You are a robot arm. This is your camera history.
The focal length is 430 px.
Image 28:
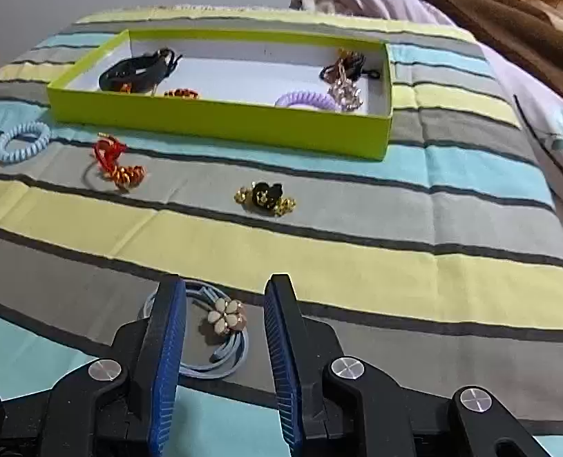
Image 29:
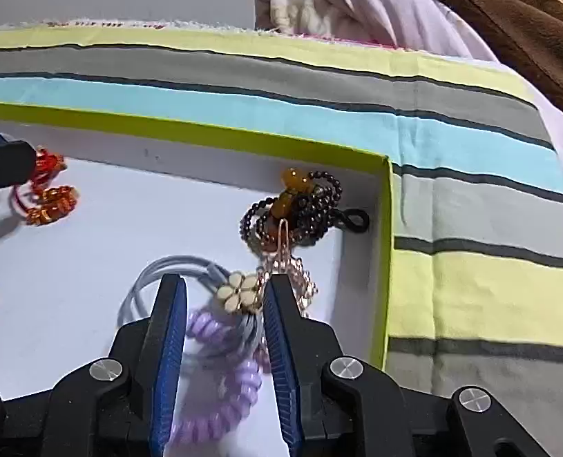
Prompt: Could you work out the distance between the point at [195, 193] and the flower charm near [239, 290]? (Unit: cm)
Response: 7.1

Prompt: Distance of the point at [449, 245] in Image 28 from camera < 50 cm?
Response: Yes

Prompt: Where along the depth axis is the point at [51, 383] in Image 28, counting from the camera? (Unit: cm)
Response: 16.1

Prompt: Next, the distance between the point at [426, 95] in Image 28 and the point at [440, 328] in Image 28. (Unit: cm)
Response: 23.3

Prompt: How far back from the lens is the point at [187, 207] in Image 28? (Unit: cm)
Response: 25.2

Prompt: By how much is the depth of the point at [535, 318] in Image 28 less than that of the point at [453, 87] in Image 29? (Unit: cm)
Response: 8.9

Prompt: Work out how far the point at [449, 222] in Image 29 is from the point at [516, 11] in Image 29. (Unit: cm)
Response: 40.7

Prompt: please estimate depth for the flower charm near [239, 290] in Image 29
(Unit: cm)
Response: 15.2

